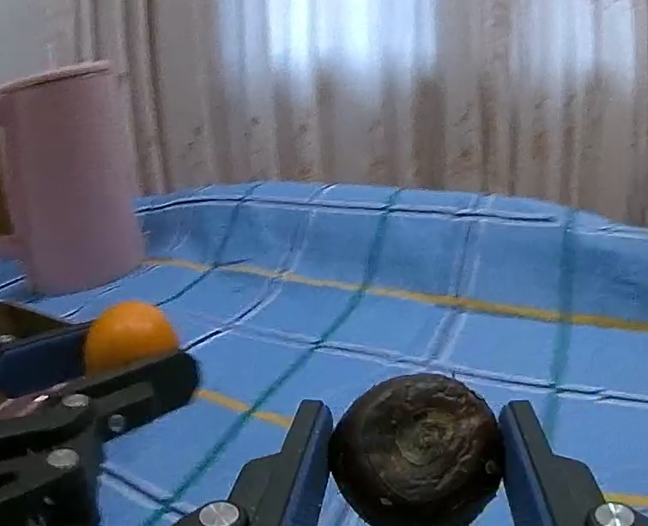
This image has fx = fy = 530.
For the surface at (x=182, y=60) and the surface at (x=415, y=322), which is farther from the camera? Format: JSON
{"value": "surface at (x=182, y=60)"}
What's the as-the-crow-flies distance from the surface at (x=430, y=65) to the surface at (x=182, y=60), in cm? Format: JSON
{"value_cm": 69.2}
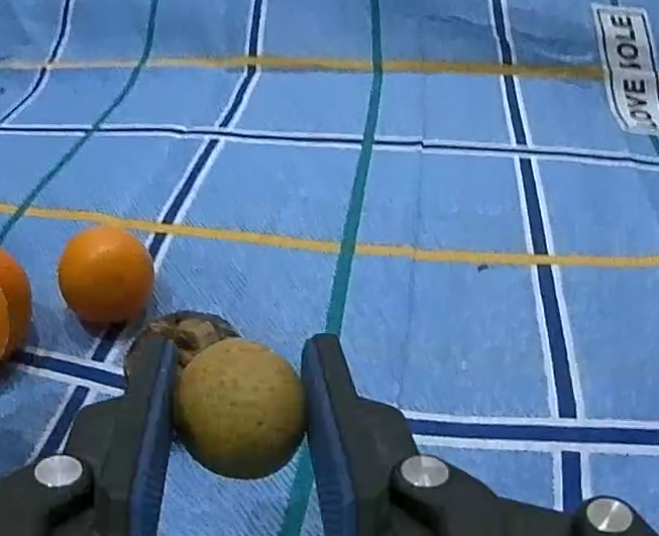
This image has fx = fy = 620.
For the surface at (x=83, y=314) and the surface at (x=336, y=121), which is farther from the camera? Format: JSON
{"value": "surface at (x=336, y=121)"}
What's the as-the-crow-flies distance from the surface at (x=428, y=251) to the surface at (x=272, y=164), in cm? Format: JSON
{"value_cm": 9.2}
